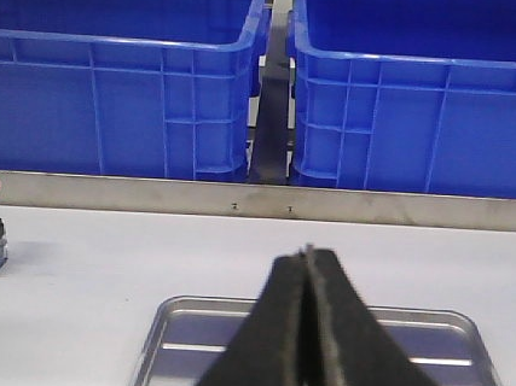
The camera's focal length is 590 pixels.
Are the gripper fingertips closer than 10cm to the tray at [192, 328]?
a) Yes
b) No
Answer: b)
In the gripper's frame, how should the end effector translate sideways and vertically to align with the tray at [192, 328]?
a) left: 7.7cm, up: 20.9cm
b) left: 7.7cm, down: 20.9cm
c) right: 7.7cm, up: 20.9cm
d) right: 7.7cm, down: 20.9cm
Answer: b)
